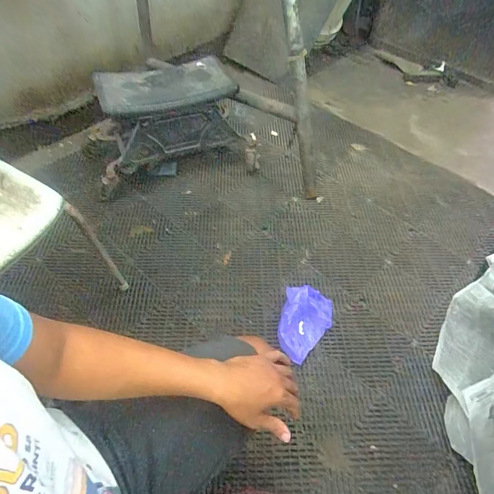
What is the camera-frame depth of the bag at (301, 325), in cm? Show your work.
Edges: (313, 288), (296, 364)
True size across the view ≈ 22.2 cm
Apparent size = sqrt((313 - 296)^2 + (364 - 288)^2) = 78 px
Focal length ≈ 350 px
Depth = focal length * true size / apparent size = 350 * 22.2 / 78 = 99.6 cm
